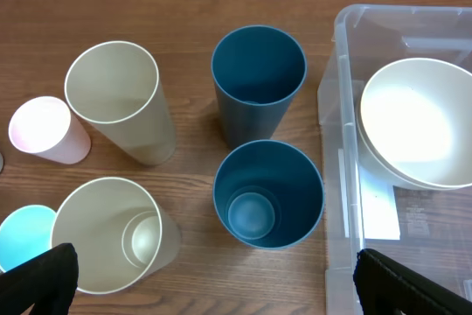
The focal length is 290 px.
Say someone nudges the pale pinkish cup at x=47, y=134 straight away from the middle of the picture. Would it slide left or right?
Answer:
left
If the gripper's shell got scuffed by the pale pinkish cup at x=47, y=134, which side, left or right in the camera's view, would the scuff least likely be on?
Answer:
right
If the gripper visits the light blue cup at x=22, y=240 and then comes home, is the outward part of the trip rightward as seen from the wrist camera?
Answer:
no
